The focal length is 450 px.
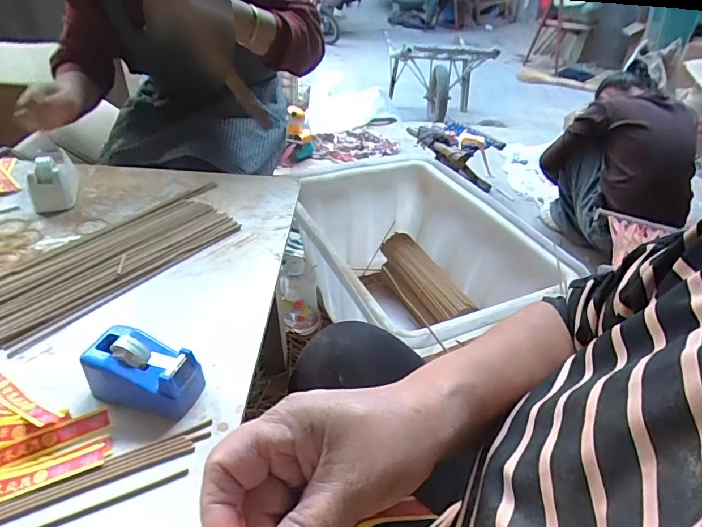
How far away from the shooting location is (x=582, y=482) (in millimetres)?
180

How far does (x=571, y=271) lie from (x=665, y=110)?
79.4 cm

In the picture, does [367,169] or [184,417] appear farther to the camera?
[367,169]

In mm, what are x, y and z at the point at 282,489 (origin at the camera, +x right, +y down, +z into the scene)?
(-30, 100, 200)

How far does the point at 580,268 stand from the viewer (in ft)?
2.69

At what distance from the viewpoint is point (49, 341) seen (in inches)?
19.14

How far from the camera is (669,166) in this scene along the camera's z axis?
1.22m

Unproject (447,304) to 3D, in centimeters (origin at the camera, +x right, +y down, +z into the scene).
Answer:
(21.4, 9.0, 100.4)

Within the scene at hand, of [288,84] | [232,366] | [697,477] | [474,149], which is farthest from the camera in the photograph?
[288,84]

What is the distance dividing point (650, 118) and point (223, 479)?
1482 millimetres

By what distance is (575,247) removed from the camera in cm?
138.6

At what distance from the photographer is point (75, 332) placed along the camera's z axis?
499 millimetres

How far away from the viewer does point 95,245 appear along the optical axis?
0.62 meters

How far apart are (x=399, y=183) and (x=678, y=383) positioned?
996 millimetres

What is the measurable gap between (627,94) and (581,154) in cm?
22.4

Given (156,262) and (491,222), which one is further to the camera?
(491,222)

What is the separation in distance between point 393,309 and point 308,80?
1449 mm

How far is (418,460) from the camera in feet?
0.66

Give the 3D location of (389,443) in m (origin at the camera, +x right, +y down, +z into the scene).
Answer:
(0.017, 0.079, 0.199)

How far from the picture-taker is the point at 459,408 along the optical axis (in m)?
0.23

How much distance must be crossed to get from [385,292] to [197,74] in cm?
69.2

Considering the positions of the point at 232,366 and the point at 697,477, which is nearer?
the point at 697,477

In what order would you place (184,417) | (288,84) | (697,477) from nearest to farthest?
1. (697,477)
2. (184,417)
3. (288,84)
